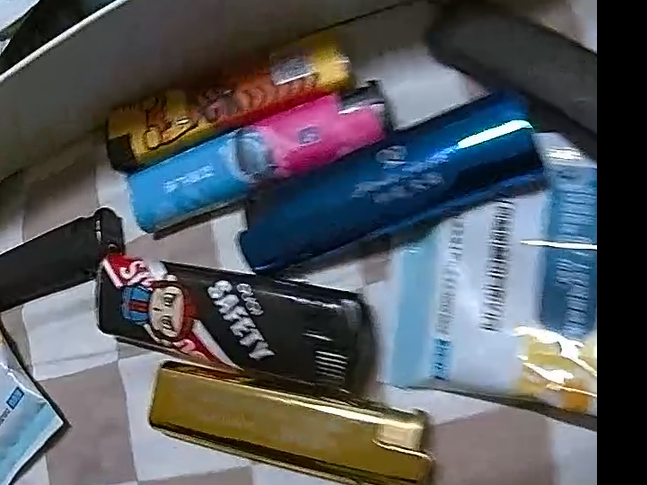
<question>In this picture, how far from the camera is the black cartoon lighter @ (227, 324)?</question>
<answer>Approximately 13.9 centimeters</answer>
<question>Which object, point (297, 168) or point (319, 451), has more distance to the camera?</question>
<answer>Point (297, 168)</answer>
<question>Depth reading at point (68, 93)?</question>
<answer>Approximately 15.1 centimeters</answer>
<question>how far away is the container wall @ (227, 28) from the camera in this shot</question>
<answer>Approximately 14.2 centimeters</answer>
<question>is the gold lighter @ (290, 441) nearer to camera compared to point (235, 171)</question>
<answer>Yes</answer>
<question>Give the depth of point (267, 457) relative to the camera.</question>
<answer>Approximately 13.1 centimeters</answer>
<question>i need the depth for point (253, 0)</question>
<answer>Approximately 13.3 centimeters</answer>
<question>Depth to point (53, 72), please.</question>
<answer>Approximately 13.8 centimeters</answer>
